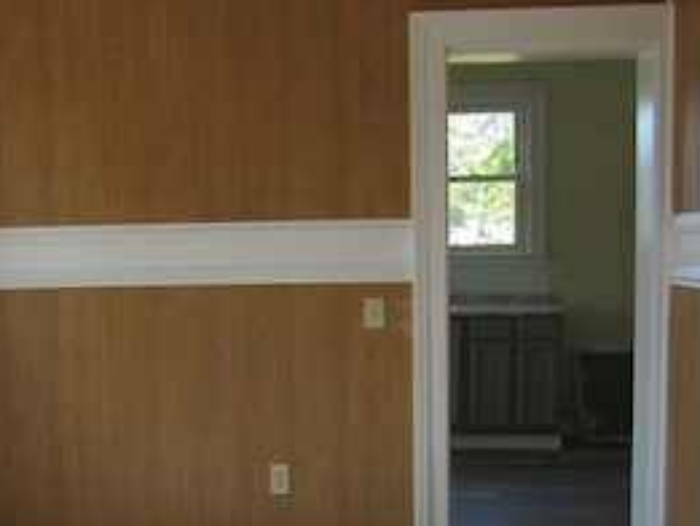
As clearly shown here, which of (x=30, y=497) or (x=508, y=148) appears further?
(x=508, y=148)

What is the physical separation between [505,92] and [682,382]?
140 inches

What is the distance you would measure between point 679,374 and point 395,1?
69.8 inches

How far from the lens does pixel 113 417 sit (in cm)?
444

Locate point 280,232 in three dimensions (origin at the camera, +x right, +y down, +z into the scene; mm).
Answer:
(-287, -122, 4426)

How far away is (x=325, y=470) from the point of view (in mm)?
4464

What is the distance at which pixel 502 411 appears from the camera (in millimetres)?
6805

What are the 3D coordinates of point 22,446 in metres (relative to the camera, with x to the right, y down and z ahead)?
(-1.39, 0.78, 4.44)

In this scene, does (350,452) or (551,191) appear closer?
(350,452)

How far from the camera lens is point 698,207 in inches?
155

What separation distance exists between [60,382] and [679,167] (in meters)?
2.54

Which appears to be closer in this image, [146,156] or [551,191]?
[146,156]

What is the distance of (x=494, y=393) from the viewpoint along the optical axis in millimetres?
6803

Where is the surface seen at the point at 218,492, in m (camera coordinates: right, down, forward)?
(-0.55, 0.96, 4.46)

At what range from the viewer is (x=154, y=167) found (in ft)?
14.5

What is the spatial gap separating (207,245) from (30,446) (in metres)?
1.14

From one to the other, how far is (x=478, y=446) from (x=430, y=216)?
284 cm

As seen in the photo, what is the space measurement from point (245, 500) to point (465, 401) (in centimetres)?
258

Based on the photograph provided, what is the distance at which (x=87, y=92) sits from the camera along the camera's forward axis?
14.5ft

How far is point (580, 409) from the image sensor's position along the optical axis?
7.07 meters

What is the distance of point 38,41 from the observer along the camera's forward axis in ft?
14.4
